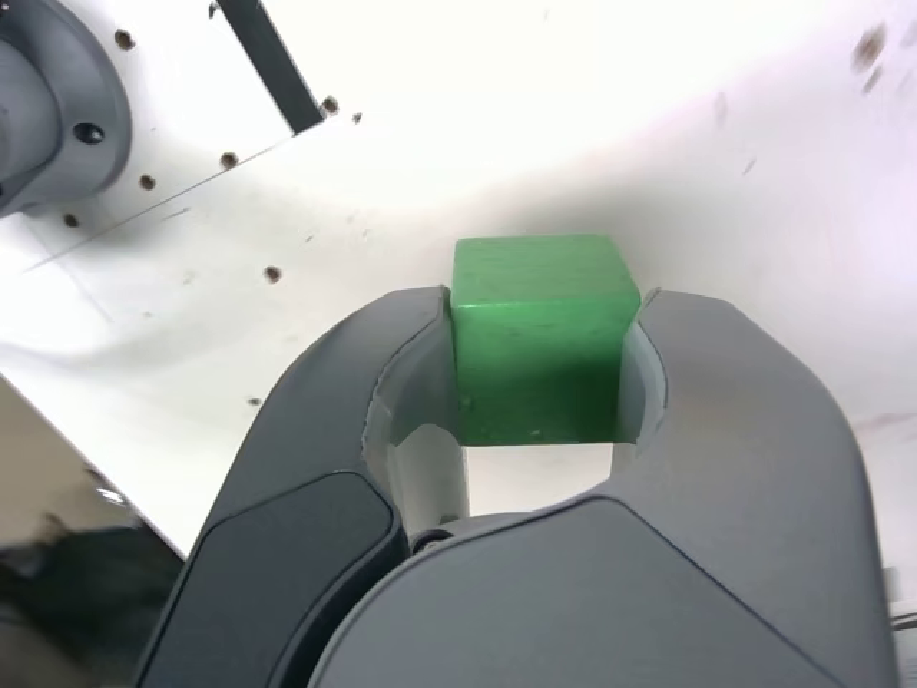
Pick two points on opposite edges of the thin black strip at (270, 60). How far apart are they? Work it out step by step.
True span ≈ 1.8 cm
Opposite edges: (255, 69), (287, 52)
Span in the image = sqrt((287 - 255)^2 + (69 - 52)^2) = 36 px
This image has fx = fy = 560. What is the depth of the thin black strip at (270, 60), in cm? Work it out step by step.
Distance = focal length * true span / span in the image = 560 * 1.8 / 36 = 28.0 cm
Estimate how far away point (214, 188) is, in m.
0.31
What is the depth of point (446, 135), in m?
0.28
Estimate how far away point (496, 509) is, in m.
0.42
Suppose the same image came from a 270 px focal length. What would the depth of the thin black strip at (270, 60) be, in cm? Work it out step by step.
Distance = focal length * true span / span in the image = 270 * 1.8 / 36 = 13.5 cm
